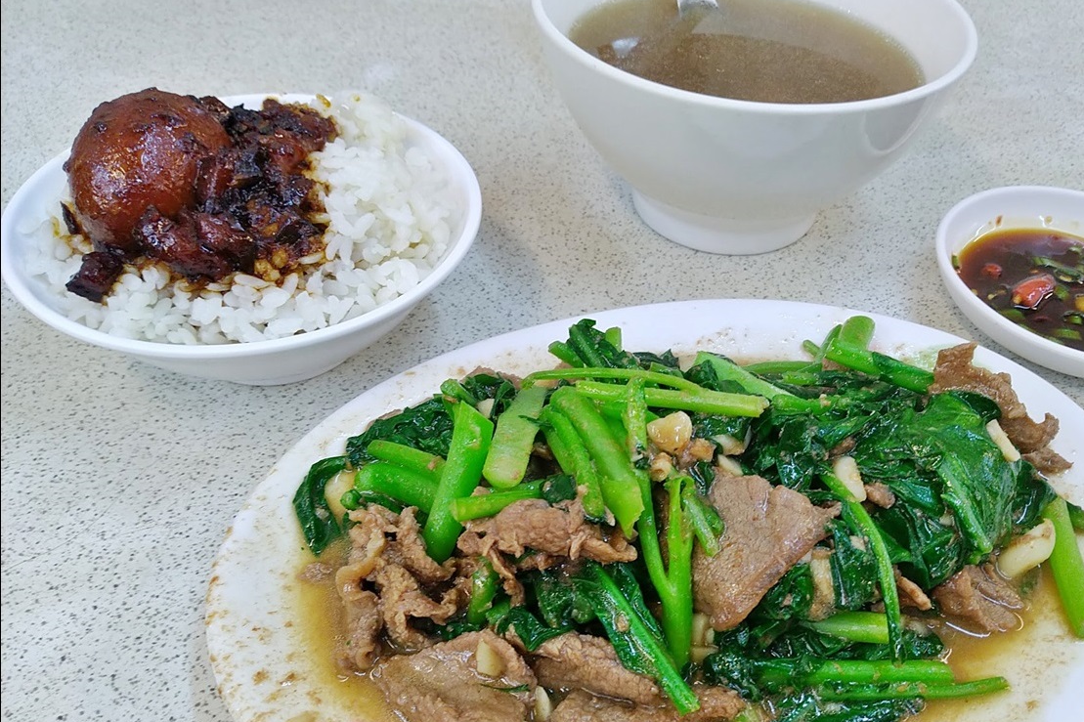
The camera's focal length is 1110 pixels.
Q1. Measure how far the spot at pixel [623, 258] and the stir-fried beef with greens located at [683, 549] are from each other.
a: 9.5cm b: 16.8cm c: 3.0cm d: 5.3cm
A1. b

Q2. Is the camera closer to the stir-fried beef with greens located at [683, 549] than to the white rice bowl?
a: No b: Yes
A2. b

Q3. Depth-wise, how much farther is the spot at pixel [1027, 291] than the spot at pixel [285, 521]?
a: 4.3cm b: 15.9cm c: 2.2cm d: 8.3cm
A3. d

Q4. What's nearer the camera in this picture, the dark braised meat on rice or the spot at pixel [623, 258]?
a: the dark braised meat on rice b: the spot at pixel [623, 258]
A4. a

